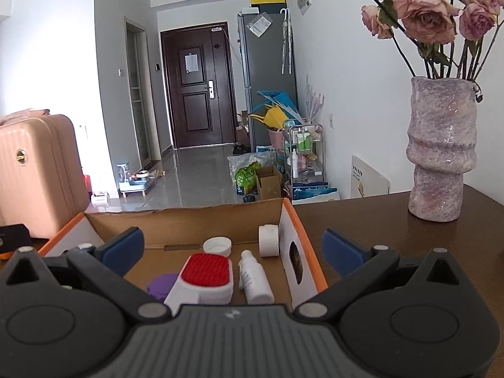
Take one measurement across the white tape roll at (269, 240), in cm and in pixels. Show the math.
Real size: about 4.5 cm
Edge pixels: (268, 224), (269, 257)
Size in the image = sqrt((269 - 268)^2 + (257 - 224)^2) = 33 px
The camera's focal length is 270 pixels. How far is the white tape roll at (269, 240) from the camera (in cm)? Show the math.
Depth = focal length * real size / size in the image = 270 * 4.5 / 33 = 36.8 cm
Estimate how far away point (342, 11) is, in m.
1.207
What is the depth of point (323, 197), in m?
1.581
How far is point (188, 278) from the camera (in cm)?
24.2
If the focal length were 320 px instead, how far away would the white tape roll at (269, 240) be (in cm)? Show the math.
Depth = focal length * real size / size in the image = 320 * 4.5 / 33 = 43.6 cm
